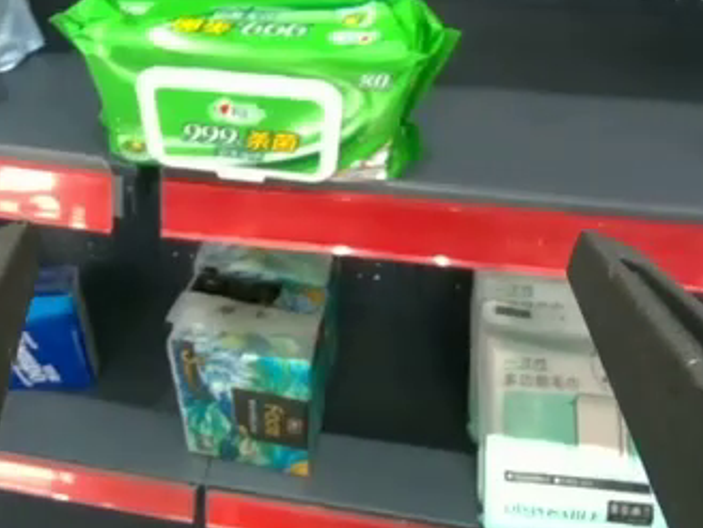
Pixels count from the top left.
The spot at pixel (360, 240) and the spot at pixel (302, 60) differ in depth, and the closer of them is the spot at pixel (302, 60).
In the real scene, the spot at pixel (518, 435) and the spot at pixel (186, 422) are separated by 12.7 in, point to point.
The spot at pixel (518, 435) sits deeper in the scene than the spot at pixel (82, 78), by 7.3 in.
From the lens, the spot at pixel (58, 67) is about 21.0 in away.
